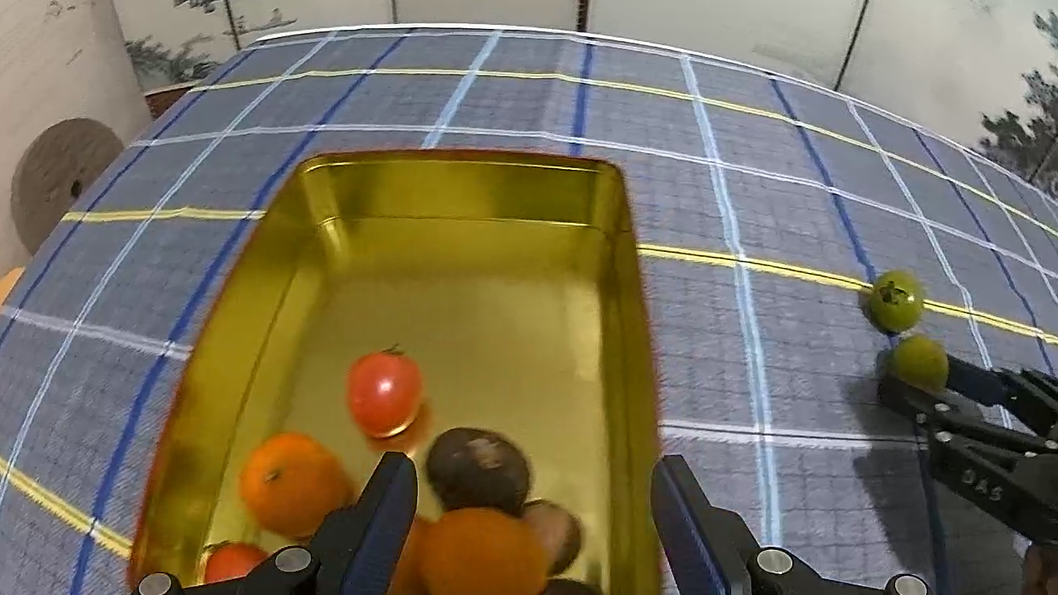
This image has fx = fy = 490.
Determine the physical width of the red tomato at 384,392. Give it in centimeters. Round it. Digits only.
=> 3
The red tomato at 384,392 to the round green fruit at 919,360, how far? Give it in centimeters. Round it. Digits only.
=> 26
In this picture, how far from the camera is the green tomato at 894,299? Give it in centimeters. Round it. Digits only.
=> 23
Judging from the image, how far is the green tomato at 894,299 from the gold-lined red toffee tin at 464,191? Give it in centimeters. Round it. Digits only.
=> 26
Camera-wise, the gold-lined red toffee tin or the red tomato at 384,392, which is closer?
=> red tomato
